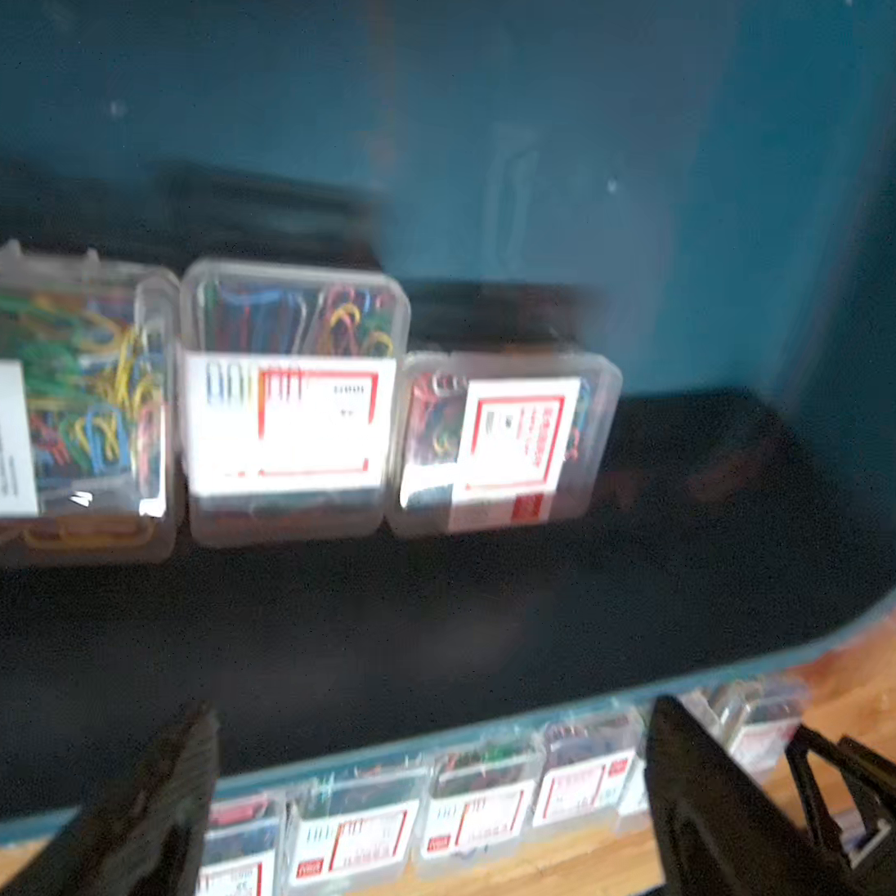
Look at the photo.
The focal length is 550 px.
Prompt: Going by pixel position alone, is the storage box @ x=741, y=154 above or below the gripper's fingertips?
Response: above

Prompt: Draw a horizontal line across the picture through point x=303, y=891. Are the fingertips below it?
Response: no

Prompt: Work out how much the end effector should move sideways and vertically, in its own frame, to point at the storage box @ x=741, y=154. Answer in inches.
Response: 3.9 right, 3.1 up

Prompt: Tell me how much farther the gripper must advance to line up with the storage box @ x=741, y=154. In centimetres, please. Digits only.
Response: 12.8

